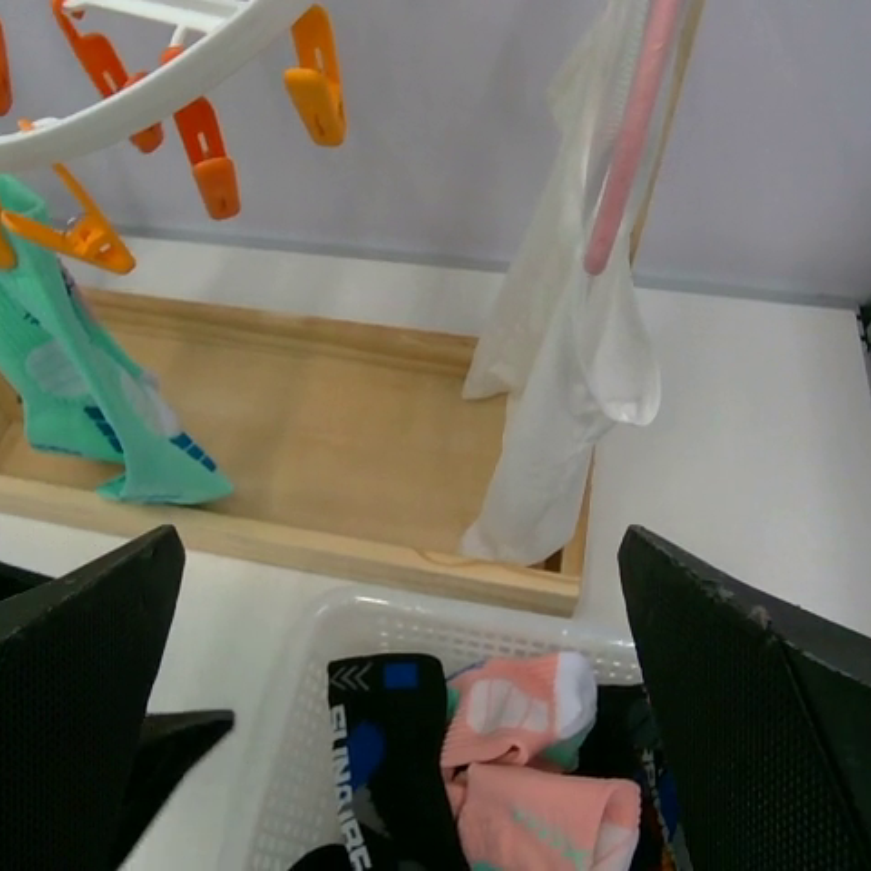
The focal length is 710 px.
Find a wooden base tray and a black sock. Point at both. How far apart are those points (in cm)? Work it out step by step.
Wooden base tray: pixel (349, 443), depth: about 66.1 cm
Black sock: pixel (389, 699), depth: about 46.1 cm
Gap in the image plane: about 17.1 cm
Depth gap = 66.1 - 46.1 = 20.0 cm
Total distance = sqrt(gap in the image plane^2 + depth gap^2) = sqrt(17.1^2 + 20.0^2) = 26.3 cm
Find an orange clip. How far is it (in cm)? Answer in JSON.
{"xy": [313, 82], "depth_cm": 25.5}
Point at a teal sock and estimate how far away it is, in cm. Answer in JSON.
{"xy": [26, 354], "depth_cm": 47.0}
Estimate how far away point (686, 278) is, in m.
0.775
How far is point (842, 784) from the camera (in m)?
0.073
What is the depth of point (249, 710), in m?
0.537
